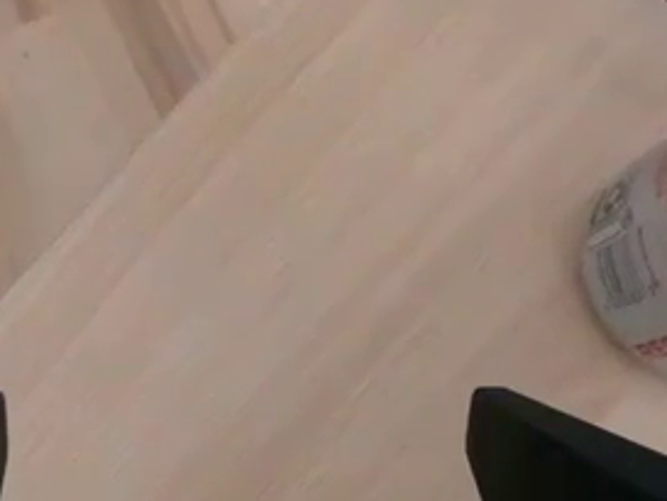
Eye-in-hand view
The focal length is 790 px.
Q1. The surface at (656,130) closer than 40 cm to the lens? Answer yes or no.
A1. yes

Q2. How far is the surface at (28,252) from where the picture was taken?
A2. Roughly 35.9 cm.

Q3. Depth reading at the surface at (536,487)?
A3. It's about 9.5 cm away.

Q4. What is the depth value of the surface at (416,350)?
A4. 22.5 cm, roughly.

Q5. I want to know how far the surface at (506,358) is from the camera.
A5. 22.8 cm from the camera.

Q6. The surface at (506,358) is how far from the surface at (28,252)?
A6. Roughly 23.4 cm in a straight line.

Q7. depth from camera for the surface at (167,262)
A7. The surface at (167,262) sits about 22.1 cm away.

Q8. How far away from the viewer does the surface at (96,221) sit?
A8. The surface at (96,221) sits about 22.1 cm away.

